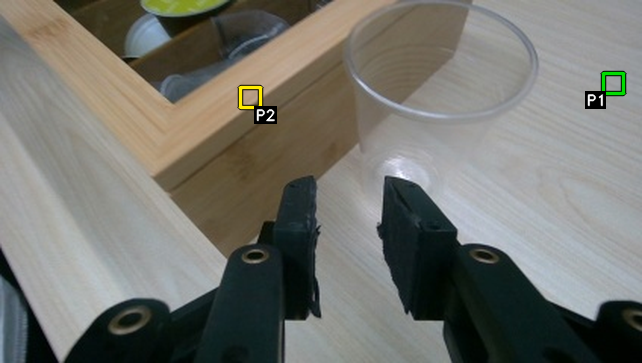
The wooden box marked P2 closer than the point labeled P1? Yes.
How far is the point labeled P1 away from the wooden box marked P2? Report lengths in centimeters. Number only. 26.6
